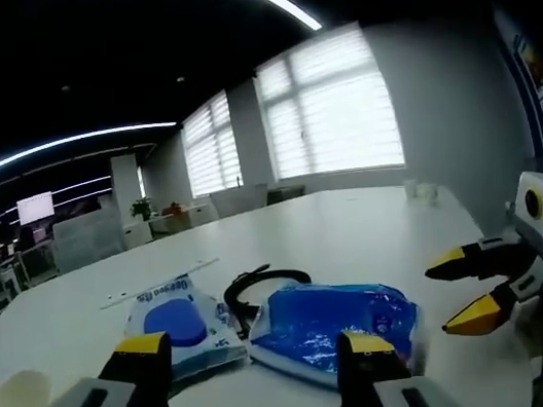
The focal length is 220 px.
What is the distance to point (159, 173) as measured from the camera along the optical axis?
16.770 ft

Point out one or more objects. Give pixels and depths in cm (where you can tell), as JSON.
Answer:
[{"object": "black cable", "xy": [257, 278]}, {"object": "blue label", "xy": [181, 324], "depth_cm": 20.4}, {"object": "crinkled blue plastic bag", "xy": [339, 318], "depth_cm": 14.3}, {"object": "white table", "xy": [346, 231], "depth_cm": 51.4}, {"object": "thin white strip", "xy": [161, 282]}]

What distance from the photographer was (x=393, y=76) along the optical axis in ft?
5.195

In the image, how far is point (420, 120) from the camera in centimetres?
152.3

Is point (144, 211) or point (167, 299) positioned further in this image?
point (144, 211)

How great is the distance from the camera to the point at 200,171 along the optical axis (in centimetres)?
400.7

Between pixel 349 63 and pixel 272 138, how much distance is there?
1396mm

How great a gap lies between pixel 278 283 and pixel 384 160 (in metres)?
1.990

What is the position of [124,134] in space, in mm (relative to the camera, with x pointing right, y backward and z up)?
(-3121, -3803, 1643)

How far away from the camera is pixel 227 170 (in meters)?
3.468

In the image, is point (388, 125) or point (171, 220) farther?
point (171, 220)

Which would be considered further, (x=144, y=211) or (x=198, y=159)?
(x=198, y=159)

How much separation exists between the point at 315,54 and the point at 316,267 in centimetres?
261.0

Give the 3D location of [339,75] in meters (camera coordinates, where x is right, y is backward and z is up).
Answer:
(0.744, -1.987, 1.410)

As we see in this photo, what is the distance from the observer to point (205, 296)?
274 millimetres

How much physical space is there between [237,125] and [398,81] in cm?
229.1

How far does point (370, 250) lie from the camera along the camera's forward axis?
1.198 ft

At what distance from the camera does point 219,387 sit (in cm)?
12.5
